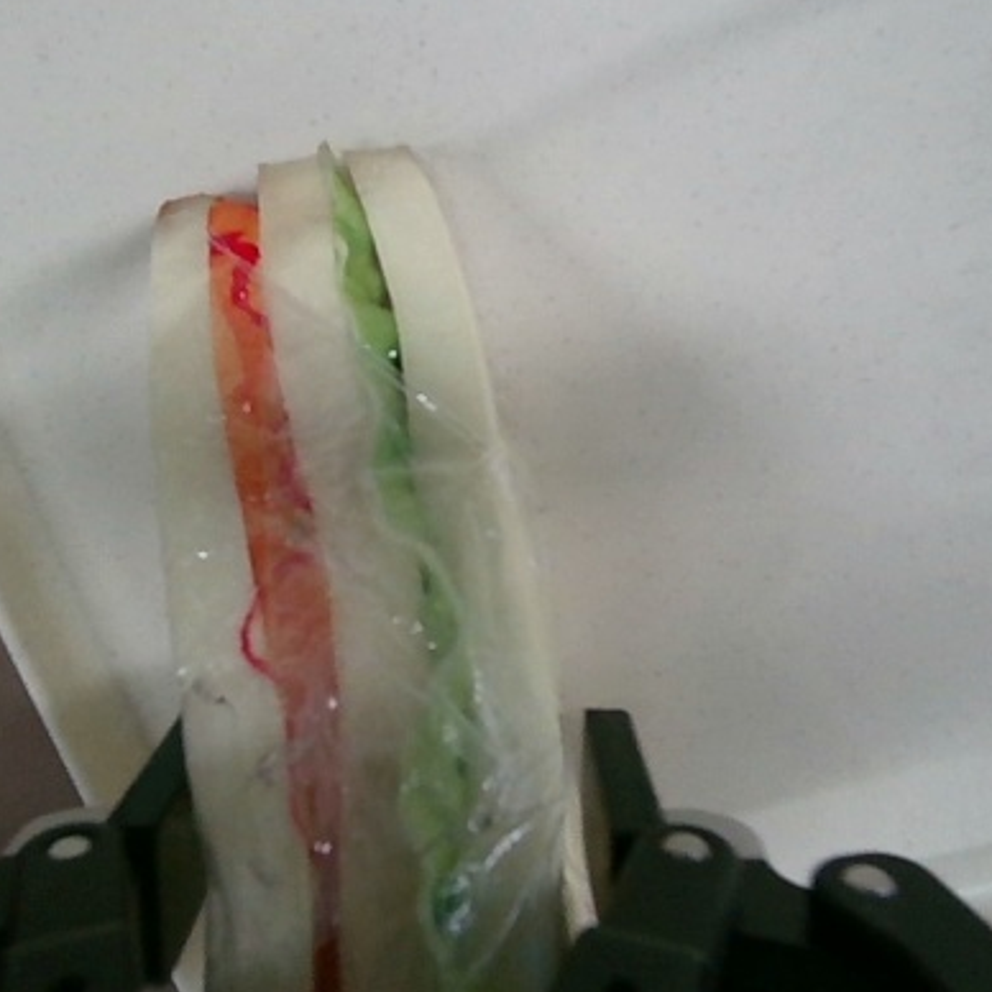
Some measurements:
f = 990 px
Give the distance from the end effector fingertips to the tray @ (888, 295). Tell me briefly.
11.2 centimetres in a straight line.
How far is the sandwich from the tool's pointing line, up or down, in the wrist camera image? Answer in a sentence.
Jog 4.3 centimetres up.
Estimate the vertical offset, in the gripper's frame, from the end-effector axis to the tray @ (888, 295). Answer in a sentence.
Shift 7.4 centimetres up.
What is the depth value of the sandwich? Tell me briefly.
About 12.7 centimetres.
